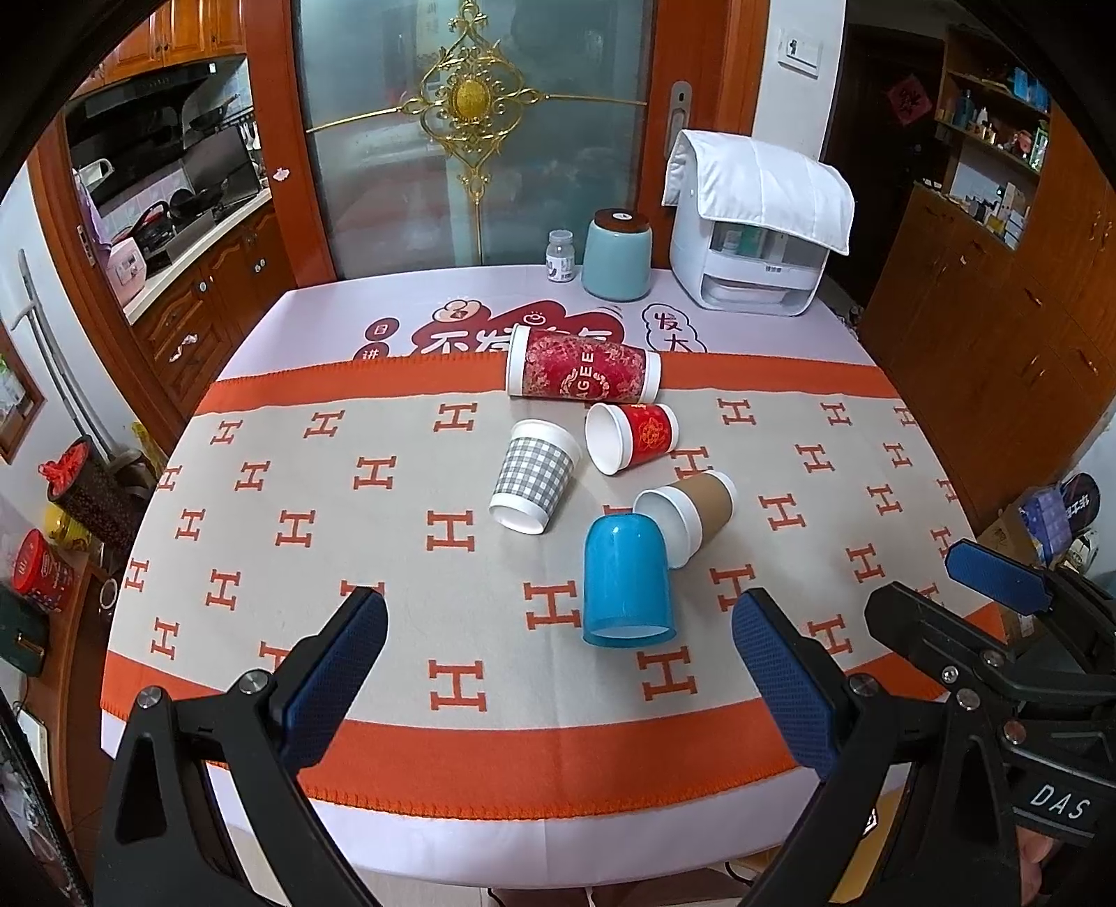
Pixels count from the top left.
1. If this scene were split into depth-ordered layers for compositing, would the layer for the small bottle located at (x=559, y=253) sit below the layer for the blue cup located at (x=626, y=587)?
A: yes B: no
A
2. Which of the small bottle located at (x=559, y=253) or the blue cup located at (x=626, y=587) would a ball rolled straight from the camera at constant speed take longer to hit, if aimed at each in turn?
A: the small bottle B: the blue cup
A
